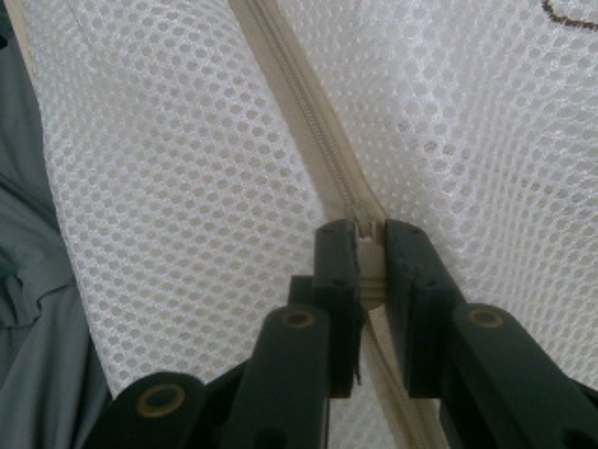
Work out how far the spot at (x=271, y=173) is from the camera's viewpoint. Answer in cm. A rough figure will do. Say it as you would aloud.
ten centimetres
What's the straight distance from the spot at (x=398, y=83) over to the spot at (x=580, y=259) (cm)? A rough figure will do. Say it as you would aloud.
seven centimetres
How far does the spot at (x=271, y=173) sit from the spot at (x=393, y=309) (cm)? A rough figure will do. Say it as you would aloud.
four centimetres
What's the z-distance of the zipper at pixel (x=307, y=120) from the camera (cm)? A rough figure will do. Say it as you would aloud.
ten centimetres
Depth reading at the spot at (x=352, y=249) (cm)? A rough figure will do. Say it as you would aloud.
eight centimetres
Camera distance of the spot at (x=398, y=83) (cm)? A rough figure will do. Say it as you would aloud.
eleven centimetres
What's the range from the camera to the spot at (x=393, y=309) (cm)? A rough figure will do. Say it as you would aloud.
eight centimetres
